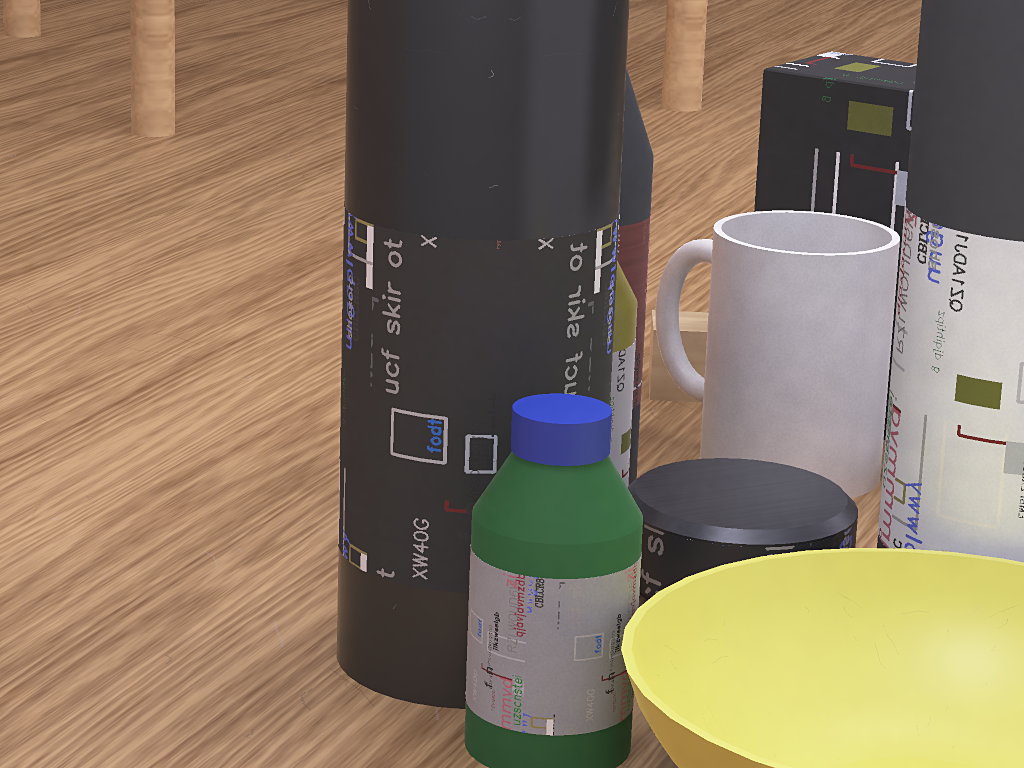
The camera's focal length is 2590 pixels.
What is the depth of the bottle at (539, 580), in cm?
77.7
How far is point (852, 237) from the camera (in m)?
1.066
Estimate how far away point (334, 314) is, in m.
1.273
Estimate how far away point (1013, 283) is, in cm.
81.4
